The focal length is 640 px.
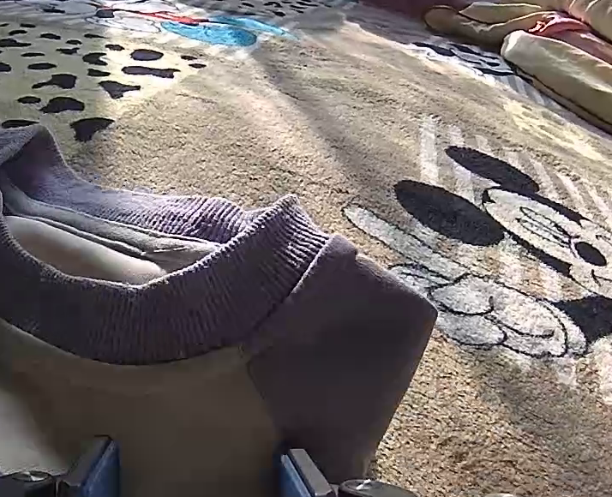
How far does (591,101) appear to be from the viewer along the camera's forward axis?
28.54 inches

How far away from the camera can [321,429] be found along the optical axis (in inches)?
5.17

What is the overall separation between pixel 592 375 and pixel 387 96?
1.071ft

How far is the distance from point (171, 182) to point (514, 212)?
0.204 m

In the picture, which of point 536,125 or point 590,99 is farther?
point 590,99

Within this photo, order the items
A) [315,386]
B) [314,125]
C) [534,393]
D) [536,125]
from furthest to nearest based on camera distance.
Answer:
[536,125] > [314,125] > [534,393] > [315,386]

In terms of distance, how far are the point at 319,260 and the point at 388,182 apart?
0.242 metres

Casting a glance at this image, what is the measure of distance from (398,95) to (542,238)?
0.225 metres

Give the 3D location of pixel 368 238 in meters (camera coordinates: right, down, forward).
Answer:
(0.030, -0.005, 0.307)

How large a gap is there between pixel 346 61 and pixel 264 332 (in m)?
0.522

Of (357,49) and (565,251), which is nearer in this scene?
(565,251)

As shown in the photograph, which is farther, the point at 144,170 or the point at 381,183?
the point at 381,183

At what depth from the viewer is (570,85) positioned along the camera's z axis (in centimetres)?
75.4

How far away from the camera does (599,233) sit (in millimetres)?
390

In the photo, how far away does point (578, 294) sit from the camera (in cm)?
30.9

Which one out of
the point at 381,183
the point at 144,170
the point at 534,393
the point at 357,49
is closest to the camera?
the point at 534,393

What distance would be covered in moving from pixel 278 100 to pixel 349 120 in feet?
0.174

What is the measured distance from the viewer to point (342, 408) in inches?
5.22

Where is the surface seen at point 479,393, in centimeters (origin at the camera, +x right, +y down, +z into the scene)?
(6.5, 5.1, 22.4)

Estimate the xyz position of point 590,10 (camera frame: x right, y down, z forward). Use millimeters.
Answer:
(426, -349, 827)

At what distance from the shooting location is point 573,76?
750 mm

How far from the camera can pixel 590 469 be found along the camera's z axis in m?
0.200

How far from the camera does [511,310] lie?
0.282 meters
